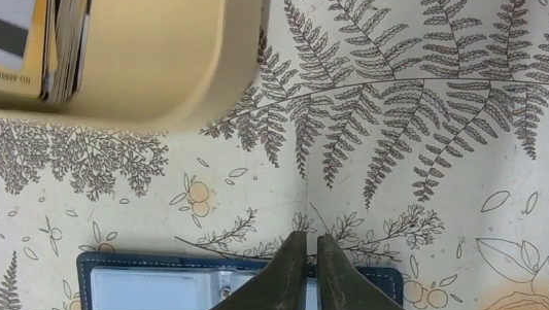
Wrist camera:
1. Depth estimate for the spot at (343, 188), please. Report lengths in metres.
0.187
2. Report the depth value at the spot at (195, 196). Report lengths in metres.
0.210
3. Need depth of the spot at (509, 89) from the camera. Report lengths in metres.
0.166
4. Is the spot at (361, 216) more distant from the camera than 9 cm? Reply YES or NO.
YES
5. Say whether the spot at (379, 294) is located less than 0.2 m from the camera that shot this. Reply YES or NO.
YES
